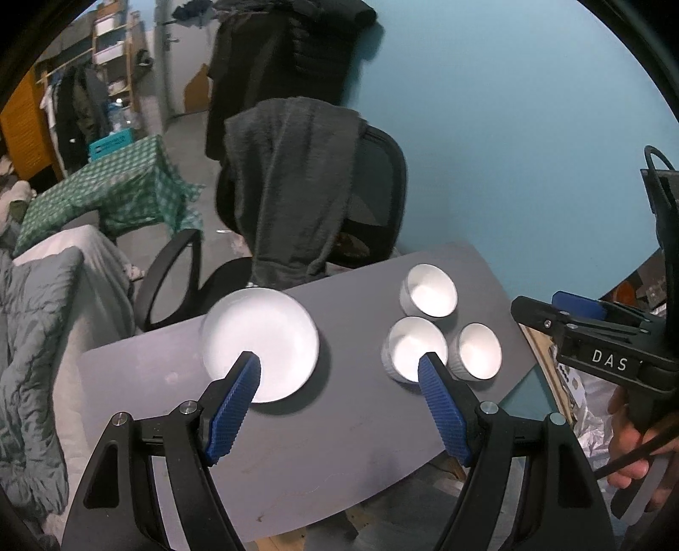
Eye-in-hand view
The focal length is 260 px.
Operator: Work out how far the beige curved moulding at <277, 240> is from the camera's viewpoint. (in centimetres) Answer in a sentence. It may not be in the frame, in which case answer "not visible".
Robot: not visible
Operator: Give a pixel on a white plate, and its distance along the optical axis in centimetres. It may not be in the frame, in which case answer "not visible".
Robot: <260, 338>, 36.3 cm
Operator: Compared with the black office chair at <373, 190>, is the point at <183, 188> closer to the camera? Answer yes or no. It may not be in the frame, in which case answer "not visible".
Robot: No.
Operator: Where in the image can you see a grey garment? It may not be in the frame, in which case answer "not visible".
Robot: <293, 186>
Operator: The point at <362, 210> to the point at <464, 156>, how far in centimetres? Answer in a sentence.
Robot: That's roughly 30.4 cm.
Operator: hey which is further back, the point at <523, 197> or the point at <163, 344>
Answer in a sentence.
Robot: The more distant is the point at <523, 197>.
